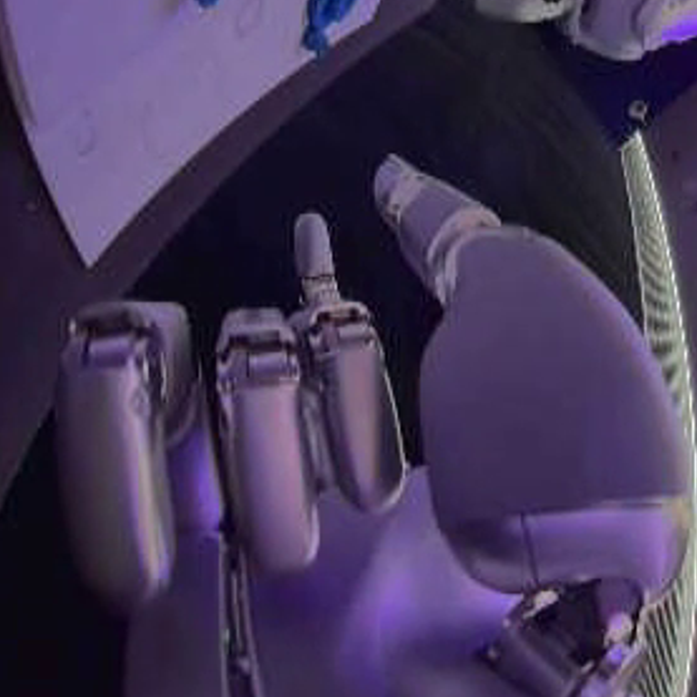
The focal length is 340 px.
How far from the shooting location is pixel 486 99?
48.64 inches

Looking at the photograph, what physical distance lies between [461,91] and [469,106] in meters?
0.067

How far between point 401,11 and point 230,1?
445mm

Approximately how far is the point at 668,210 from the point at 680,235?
22.0cm

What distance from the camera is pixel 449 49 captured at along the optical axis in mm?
1205

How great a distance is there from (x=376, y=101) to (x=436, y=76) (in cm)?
36.3

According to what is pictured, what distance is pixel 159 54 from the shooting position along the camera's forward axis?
128 mm

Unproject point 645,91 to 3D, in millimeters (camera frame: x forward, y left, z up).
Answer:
(1485, -2123, 1435)

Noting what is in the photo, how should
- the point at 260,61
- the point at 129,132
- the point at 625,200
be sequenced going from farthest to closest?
the point at 625,200 > the point at 260,61 > the point at 129,132

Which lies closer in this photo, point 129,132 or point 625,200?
point 129,132

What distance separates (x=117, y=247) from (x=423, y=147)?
1.056 m

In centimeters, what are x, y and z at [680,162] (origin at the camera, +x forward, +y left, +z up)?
(131.3, -211.9, 88.7)

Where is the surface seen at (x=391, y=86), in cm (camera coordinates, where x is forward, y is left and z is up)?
(103.3, -13.1, 73.8)

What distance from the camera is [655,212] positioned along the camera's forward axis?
1.439 m

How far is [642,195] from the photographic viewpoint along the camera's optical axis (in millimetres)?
1571

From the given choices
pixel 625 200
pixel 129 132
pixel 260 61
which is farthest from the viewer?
pixel 625 200

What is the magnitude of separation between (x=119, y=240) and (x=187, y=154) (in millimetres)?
70

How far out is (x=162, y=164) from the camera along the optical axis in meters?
0.198

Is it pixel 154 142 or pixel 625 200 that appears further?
pixel 625 200

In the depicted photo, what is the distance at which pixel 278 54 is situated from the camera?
233mm

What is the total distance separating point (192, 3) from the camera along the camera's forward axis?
0.397ft

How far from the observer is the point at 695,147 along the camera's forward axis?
1.207m
